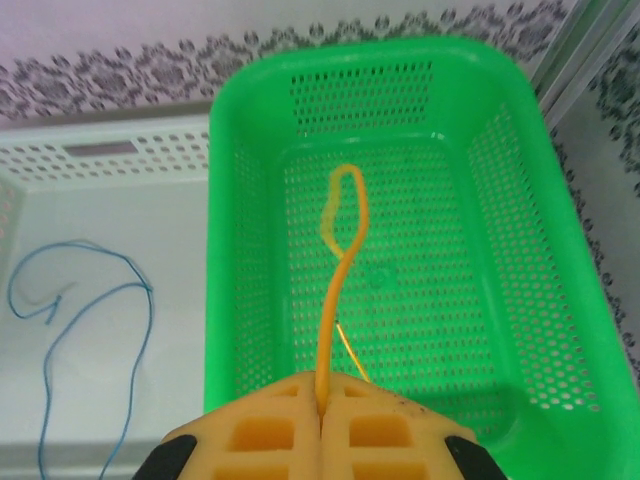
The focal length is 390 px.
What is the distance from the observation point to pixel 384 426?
2.83 inches

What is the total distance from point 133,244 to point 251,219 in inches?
5.60

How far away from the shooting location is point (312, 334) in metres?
0.352

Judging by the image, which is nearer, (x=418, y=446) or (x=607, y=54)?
(x=418, y=446)

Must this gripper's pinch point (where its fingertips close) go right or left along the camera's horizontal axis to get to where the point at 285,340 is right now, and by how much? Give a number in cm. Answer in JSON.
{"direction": "left", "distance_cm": 3.2}

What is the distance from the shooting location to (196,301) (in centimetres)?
37.0

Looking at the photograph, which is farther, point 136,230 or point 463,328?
point 136,230

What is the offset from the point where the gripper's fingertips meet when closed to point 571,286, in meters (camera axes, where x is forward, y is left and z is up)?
(0.170, -0.169, 0.007)

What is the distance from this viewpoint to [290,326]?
1.168ft

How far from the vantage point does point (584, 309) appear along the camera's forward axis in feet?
0.834

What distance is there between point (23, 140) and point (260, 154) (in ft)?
0.703

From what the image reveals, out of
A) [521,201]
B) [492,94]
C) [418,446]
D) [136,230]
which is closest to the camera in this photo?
[418,446]

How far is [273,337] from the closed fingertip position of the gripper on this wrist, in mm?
257

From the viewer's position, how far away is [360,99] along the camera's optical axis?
38.0 centimetres

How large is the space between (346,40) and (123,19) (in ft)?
0.637

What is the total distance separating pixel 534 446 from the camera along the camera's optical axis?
284 millimetres

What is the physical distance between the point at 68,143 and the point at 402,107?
1.045ft

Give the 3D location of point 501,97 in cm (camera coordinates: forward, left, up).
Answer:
(33.1, -15.4, 12.4)

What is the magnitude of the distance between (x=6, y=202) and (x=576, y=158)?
59.9 cm

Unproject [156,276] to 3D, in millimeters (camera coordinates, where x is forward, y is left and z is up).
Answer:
(381, 159, -31)

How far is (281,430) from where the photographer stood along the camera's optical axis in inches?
2.79

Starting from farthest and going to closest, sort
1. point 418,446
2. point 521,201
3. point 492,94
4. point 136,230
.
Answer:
point 136,230 → point 492,94 → point 521,201 → point 418,446

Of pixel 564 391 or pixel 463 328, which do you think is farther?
pixel 463 328

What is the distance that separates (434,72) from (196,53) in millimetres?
222

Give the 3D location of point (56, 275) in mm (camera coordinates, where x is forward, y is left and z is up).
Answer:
(388, 263, -31)

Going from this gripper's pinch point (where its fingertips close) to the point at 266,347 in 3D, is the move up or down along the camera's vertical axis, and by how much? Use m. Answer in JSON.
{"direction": "down", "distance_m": 0.050}

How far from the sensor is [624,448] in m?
0.226
